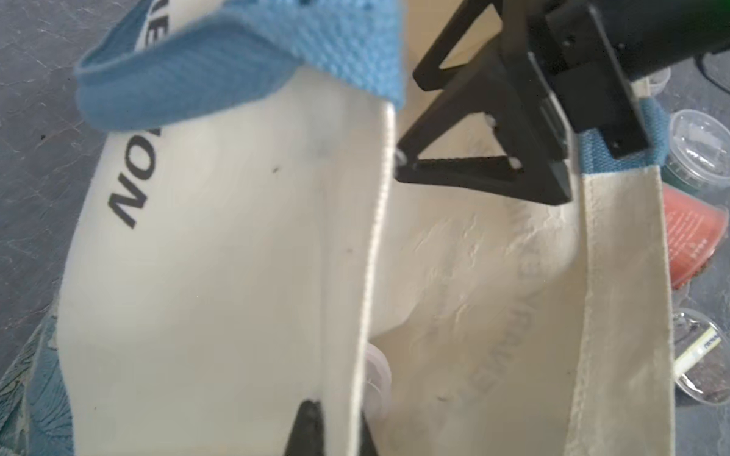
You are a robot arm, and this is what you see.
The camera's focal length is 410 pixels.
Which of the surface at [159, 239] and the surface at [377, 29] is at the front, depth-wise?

surface at [377, 29]

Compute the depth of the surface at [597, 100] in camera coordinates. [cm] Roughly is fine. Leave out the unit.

15

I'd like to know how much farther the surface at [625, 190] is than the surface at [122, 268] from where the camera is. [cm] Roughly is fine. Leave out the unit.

8

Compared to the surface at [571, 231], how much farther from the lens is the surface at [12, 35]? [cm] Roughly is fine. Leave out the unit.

10

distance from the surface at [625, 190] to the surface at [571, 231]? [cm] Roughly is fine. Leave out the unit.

3

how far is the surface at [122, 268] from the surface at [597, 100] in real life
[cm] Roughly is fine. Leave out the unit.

18

